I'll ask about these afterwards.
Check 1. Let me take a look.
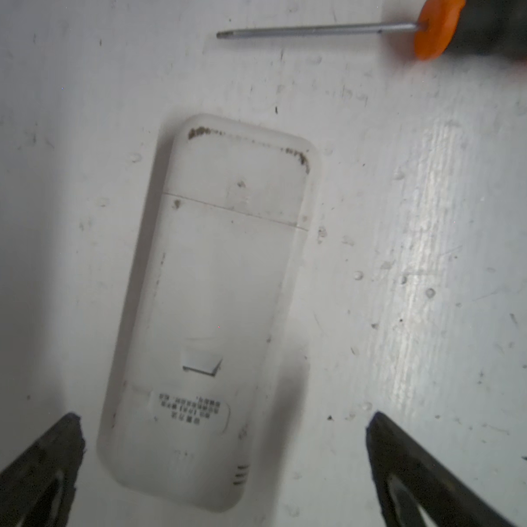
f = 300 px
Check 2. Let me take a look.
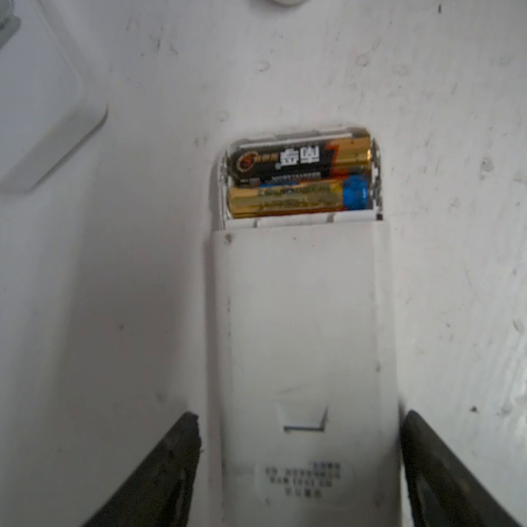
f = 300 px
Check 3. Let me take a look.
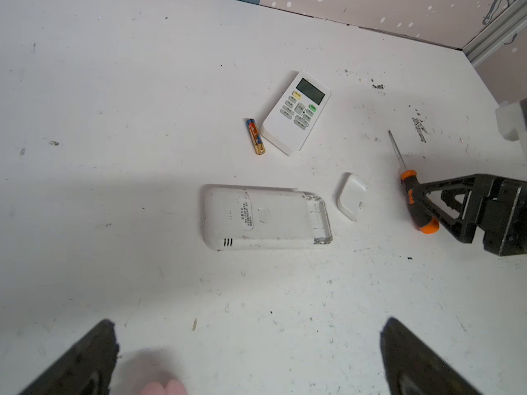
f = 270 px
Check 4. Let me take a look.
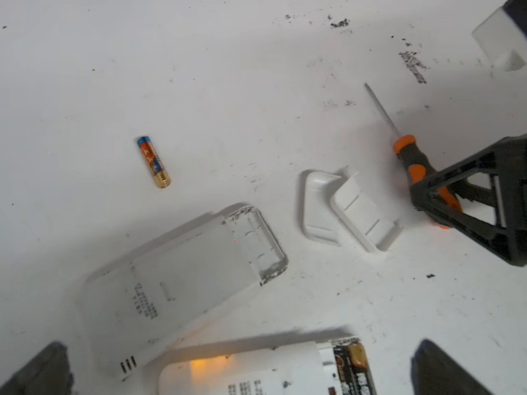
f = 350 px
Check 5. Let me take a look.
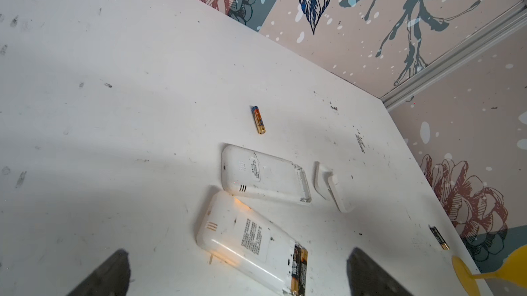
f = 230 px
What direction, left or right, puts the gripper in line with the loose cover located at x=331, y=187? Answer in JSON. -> {"estimate": "right"}
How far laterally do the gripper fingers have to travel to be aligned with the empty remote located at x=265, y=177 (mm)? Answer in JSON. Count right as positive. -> {"right_mm": 36}
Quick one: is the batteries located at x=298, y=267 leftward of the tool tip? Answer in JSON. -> {"estimate": false}
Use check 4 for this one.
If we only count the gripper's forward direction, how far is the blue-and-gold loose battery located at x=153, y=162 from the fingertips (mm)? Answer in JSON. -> {"estimate_mm": 175}
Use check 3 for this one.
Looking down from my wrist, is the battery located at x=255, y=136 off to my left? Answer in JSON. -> {"estimate": false}
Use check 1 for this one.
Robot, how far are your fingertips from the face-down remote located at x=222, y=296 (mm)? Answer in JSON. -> {"estimate_mm": 39}
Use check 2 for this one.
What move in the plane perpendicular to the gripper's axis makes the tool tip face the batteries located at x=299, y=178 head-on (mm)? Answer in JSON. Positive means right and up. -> {"right_mm": 2, "up_mm": 67}
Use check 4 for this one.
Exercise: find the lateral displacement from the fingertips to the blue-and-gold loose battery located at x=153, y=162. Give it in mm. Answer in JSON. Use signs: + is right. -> {"right_mm": -62}
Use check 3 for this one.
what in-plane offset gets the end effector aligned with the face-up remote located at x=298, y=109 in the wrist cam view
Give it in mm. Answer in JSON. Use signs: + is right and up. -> {"right_mm": 69, "up_mm": 1}
